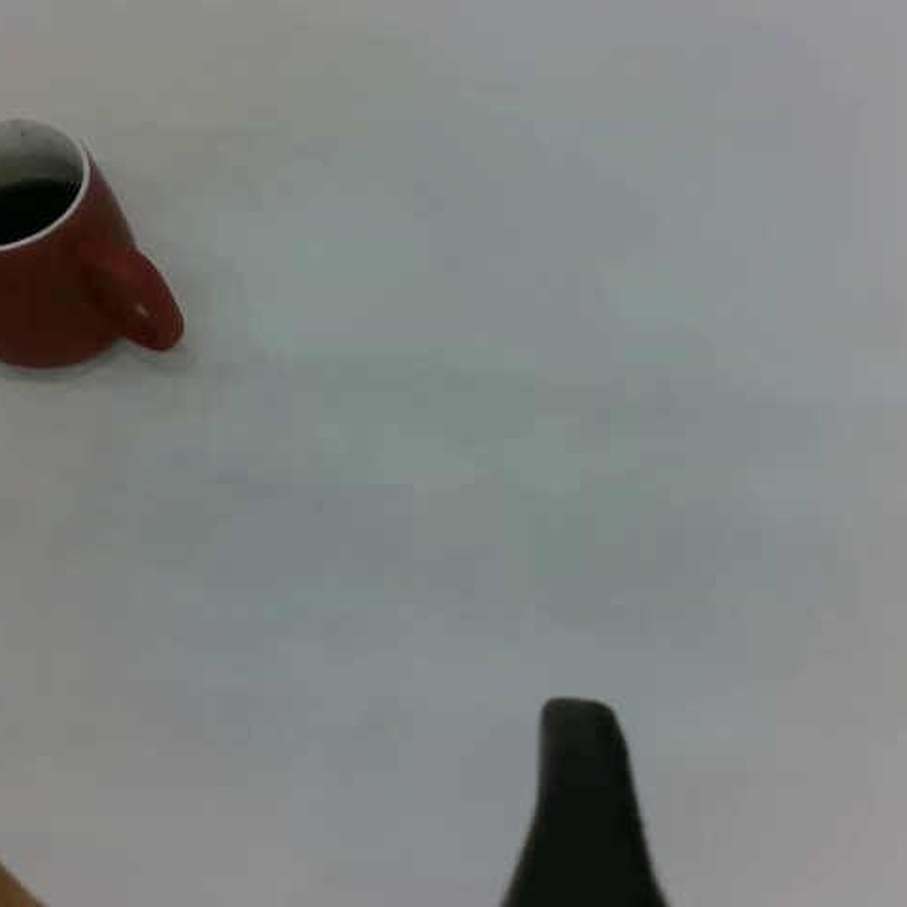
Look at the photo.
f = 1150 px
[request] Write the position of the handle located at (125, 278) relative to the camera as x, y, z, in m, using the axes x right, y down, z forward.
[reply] -0.127, -0.085, 0.529
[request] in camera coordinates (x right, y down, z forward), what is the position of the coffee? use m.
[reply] -0.189, -0.121, 0.560
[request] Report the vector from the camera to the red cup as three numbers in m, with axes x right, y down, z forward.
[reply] -0.165, -0.074, 0.530
